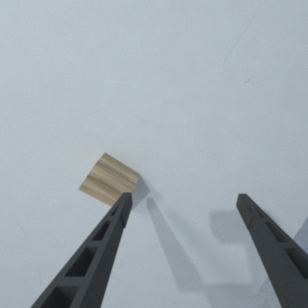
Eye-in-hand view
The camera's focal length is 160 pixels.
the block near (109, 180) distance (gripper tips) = 6.3 cm.
